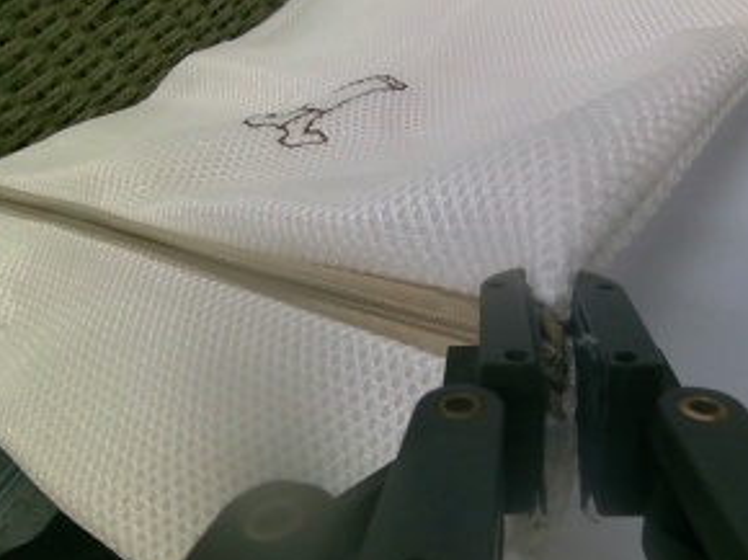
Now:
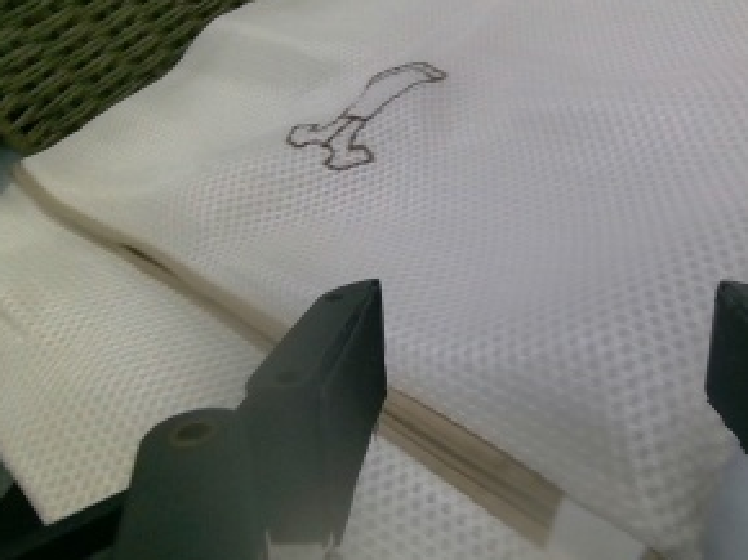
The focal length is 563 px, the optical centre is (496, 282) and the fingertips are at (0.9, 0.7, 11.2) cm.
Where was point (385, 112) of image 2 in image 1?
[344, 107]
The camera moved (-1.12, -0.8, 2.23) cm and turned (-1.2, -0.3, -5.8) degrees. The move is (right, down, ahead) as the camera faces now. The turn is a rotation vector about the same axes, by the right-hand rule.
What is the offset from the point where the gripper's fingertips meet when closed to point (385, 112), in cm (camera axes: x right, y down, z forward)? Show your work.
Match in image 1: (344, 107)
Lens distortion: too large to triangulate
Depth by eye ≈ 26.8 cm
Right of the camera = (x − centre x) × depth ÷ focal length = (385 − 496) × 26.8 ÷ 563 = -5.3 cm
Down from the camera = (y − centre y) × depth ÷ focal length = (112 − 282) × 26.8 ÷ 563 = -8.1 cm
Offset = (right, down, depth) − fingertips = (-5.3, -8.1, 26.8) − (0.9, 0.7, 11.2) = (-6.2, -8.8, 15.6) cm
If I closed now, would that point be between the fingertips? no
